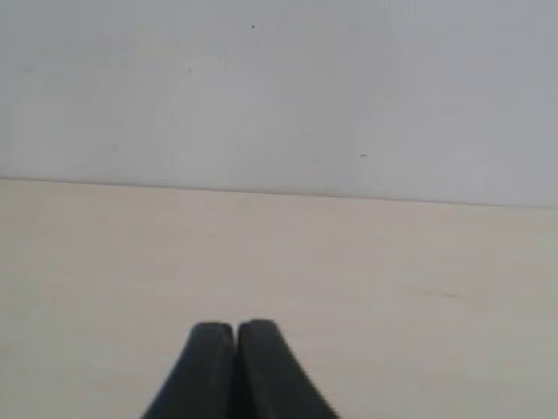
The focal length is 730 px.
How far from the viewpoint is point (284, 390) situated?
0.094 m

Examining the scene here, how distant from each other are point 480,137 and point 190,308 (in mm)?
287

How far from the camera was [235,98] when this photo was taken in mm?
672

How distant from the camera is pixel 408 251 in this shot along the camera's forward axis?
60.9 cm

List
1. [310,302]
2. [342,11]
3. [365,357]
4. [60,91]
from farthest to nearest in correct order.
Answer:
[60,91]
[342,11]
[310,302]
[365,357]

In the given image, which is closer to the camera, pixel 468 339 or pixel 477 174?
pixel 468 339

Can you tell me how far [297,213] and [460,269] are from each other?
0.160 m

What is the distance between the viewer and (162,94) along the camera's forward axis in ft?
2.254

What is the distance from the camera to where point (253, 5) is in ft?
2.033

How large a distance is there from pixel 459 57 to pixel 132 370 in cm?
35.6

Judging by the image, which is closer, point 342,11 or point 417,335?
point 417,335

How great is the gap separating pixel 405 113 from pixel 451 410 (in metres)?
0.276

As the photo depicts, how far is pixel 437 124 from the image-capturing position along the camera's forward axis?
25.27 inches

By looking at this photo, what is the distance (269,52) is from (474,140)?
192mm

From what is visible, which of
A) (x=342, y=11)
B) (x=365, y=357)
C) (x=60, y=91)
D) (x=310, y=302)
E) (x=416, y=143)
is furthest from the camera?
(x=60, y=91)

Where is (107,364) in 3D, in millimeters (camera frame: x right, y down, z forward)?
(-119, 108, 508)

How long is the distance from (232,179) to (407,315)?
252 mm

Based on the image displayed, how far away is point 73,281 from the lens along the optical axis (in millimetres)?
601

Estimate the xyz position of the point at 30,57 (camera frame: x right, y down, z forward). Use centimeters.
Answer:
(-24.4, -14.9, 69.8)

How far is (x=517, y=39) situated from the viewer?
0.588 m

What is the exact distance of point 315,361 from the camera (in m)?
0.499

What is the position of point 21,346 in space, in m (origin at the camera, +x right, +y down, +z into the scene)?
(-0.188, 0.100, 0.531)

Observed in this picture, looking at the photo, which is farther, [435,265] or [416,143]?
[416,143]
